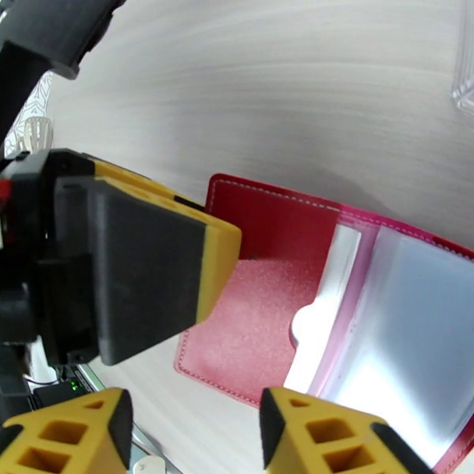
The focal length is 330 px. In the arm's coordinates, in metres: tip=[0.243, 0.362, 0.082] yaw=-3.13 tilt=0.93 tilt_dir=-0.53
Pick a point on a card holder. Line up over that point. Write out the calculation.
Card holder: at (238, 352)
Spot straight below the gripper: (310, 351)
Error right in the image ~ -0.033 m
Error up in the image ~ -0.007 m
Image right, in the arm's axes = (cos(yaw), sin(yaw)) = (cos(-3.13), sin(-3.13)) = (-1.000, -0.012)
Image up, in the arm's axes = (-sin(yaw), cos(yaw)) = (0.012, -1.000)
Move = error right * image right + error up * image up = -0.033 * (-1.000, -0.012) + (-0.007) * (0.012, -1.000) = (0.033, 0.007) m
Target = tip + move = (0.243, 0.362) + (0.033, 0.007) = (0.276, 0.369) m
Distance to move = sqrt(0.033**2 + 0.007**2) = 0.034 m
Already lined up (within 0.02 m)? 0.034 >= 0.02, so no
